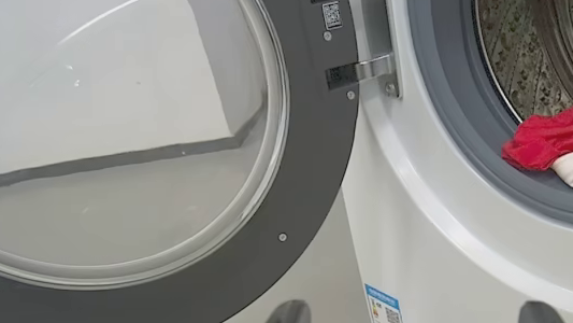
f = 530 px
I'm trying to figure out if the spot at [484, 71] or the spot at [330, 307] is closer to the camera. Which?
A. the spot at [484, 71]
B. the spot at [330, 307]

A. the spot at [484, 71]

If I'm looking through this camera, how far away is the spot at [215, 135]?
A. 0.257 m
B. 0.487 m
C. 0.921 m

B. 0.487 m

Depth estimate for the spot at [363, 1], please.
A. 0.503 m
B. 2.373 m
C. 5.153 m
D. 1.093 m

A. 0.503 m

What's the camera's distance to the spot at [359, 37]?
A. 0.239 m
B. 0.749 m
C. 0.512 m
D. 0.350 m

C. 0.512 m

Estimate how far from the lens the spot at [168, 209] is.
A. 0.483 m
B. 0.900 m

A. 0.483 m

Tell me if the spot at [319, 68] is beyond 0.4 m from the camera.
A. No
B. Yes

B. Yes

How far is it from the spot at [363, 1] over to the spot at [330, 307]?
A. 0.543 m
B. 1.057 m

A. 0.543 m

